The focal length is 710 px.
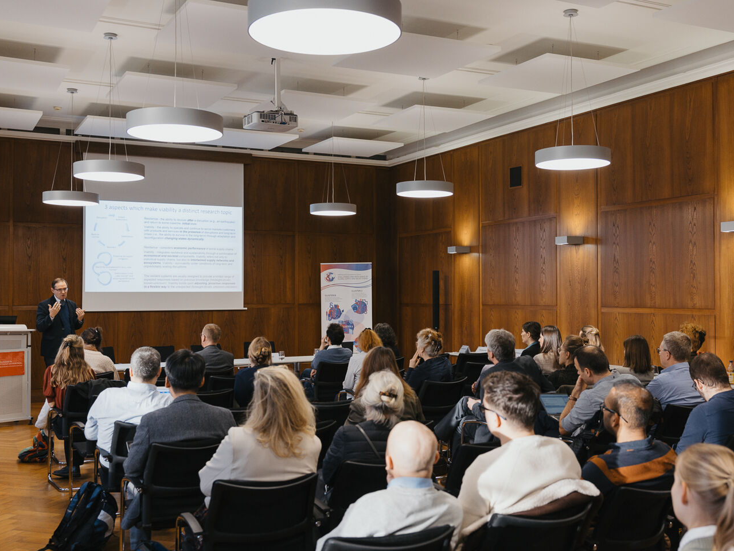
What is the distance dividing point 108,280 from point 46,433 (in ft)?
14.9

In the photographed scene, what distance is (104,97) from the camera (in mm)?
9782

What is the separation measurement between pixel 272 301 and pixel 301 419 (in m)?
9.57

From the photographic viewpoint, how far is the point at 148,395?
4426mm

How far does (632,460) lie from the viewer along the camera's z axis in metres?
2.98

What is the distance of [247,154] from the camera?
12.4 meters

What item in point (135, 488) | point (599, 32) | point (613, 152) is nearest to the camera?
point (135, 488)

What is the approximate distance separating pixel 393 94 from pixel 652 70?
333 cm

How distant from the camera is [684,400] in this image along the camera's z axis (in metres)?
4.84

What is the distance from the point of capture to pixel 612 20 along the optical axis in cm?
708

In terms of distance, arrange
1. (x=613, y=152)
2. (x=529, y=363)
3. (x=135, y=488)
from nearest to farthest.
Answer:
(x=135, y=488) < (x=529, y=363) < (x=613, y=152)

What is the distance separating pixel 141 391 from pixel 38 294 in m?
7.47

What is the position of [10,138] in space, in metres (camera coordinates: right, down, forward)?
(-5.40, -2.07, 10.81)

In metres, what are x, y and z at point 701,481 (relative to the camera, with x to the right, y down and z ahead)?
(0.84, 0.52, 1.78)

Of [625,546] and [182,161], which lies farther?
[182,161]

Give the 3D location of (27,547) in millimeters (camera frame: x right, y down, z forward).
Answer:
(-2132, 1711, 4494)

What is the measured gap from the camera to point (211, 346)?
700 cm

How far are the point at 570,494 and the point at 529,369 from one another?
2792 millimetres

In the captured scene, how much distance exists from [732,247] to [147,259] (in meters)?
8.45

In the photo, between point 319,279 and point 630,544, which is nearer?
point 630,544

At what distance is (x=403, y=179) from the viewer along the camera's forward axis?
13.2 metres

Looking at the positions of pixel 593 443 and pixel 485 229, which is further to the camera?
pixel 485 229

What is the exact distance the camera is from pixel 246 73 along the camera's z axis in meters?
8.80
